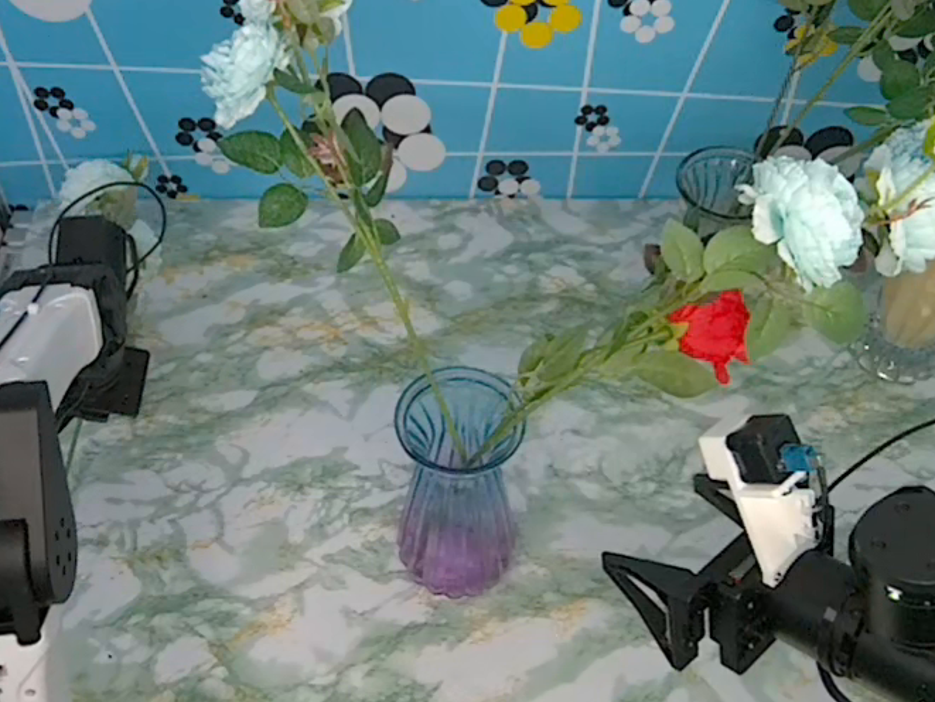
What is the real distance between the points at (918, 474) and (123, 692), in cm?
76.3
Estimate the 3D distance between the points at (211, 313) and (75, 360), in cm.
42.6
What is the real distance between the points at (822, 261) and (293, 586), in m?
0.569
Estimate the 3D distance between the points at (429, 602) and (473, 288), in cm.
37.4
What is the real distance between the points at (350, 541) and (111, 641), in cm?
22.6
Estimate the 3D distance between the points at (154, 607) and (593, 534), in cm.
40.4
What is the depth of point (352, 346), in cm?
111.1
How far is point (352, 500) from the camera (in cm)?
99.7
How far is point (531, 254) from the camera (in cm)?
119.9
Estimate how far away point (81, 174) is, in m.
1.040
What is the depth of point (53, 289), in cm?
74.3
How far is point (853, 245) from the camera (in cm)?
59.4
